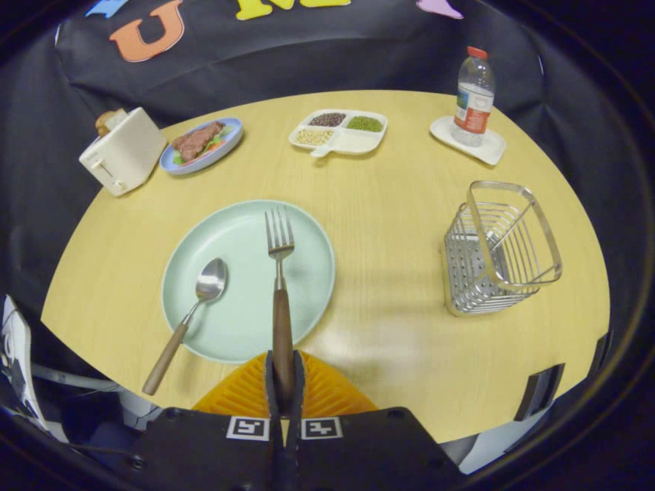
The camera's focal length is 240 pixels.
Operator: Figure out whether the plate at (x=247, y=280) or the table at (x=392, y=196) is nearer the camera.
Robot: the plate
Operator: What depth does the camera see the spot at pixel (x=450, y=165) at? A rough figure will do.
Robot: 33 centimeters
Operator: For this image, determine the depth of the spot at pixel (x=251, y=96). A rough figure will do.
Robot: 64 centimeters
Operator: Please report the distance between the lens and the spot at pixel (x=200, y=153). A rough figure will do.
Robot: 42 centimeters
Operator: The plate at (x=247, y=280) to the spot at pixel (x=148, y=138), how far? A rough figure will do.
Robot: 51 centimeters
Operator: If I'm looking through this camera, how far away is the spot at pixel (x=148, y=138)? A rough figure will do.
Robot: 41 centimeters
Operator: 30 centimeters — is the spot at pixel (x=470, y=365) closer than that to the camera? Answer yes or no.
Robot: yes
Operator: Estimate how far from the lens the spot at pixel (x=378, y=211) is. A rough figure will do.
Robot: 30 centimeters
